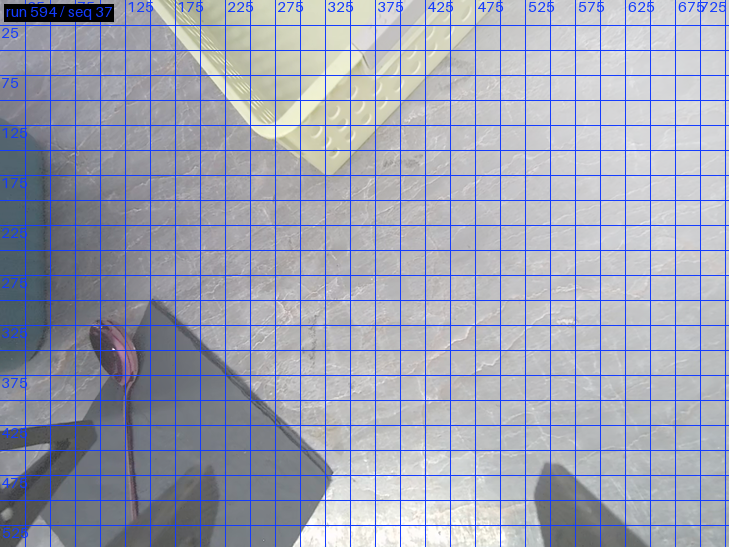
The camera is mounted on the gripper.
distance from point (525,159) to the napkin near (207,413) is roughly 28.2cm
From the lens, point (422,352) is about 24.1cm away.
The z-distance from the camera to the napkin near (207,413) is 28.3cm.
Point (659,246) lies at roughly 20.6cm from the camera.
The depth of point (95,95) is 36.7cm.
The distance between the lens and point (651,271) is 20.6cm.
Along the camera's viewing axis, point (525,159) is 23.5cm out.
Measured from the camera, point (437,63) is 25.5cm away.
